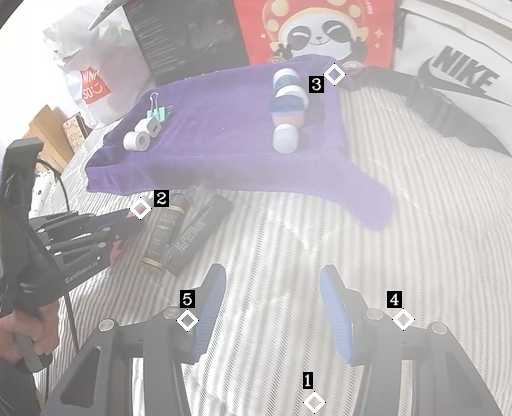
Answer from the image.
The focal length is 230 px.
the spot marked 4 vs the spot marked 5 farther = The spot marked 4
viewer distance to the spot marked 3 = 9 in
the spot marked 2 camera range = 9 in
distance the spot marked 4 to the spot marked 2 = 10 in
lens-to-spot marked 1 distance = 4 in
